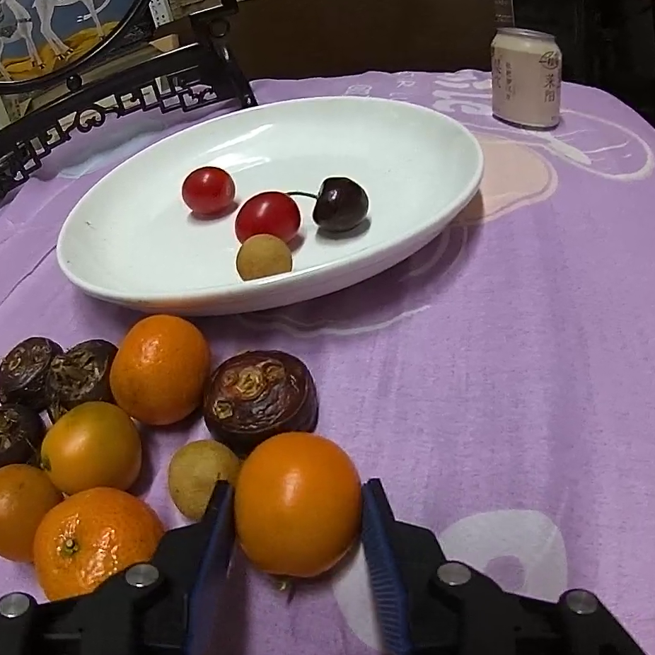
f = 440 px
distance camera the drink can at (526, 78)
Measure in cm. Looks like 25.9 cm.
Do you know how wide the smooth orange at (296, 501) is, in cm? About 3.4 cm.
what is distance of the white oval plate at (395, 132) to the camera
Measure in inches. That's 10.4 in.
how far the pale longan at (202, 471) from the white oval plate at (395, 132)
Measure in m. Looks like 0.264 m.
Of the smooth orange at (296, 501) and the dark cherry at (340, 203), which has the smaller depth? Looks like the smooth orange.
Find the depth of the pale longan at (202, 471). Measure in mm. That's 127 mm.
